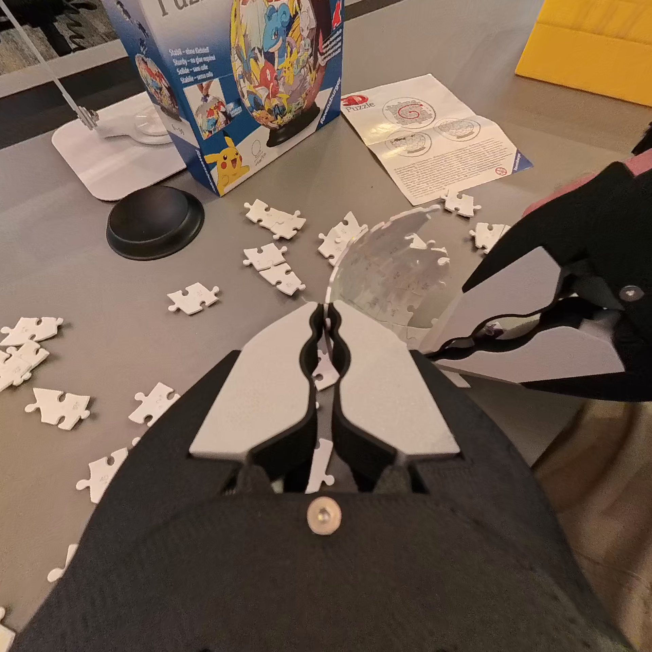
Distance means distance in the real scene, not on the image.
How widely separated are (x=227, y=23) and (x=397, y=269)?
0.215 meters

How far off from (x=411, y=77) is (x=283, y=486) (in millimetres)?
506

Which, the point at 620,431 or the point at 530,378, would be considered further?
the point at 620,431

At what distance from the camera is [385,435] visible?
67mm

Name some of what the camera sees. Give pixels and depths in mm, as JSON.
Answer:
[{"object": "half-built puzzle ball", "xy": [388, 278], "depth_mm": 192}, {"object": "blue puzzle box", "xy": [247, 88], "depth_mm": 235}, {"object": "yellow box", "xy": [585, 53], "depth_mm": 323}, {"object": "folded instruction sheet", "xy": [437, 137], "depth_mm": 312}, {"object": "black round stand", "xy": [155, 222], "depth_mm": 251}]

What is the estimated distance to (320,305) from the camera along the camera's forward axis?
0.123 meters

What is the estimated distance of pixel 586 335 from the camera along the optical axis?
0.385 ft

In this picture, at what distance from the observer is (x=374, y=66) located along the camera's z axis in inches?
15.24

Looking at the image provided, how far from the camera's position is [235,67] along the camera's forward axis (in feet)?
0.713

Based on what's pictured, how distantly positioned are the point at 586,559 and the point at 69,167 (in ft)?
1.823

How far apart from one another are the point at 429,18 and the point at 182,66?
495mm

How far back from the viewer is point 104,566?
0.151 feet

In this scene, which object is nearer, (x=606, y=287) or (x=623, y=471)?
(x=606, y=287)

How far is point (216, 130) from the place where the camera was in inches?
9.30

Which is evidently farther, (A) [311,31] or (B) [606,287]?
(A) [311,31]

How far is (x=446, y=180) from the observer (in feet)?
0.942

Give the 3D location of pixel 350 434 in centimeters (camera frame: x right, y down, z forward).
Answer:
(0.6, 2.7, 6.8)

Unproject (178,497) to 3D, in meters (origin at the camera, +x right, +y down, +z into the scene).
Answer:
(-0.030, 0.034, 0.055)
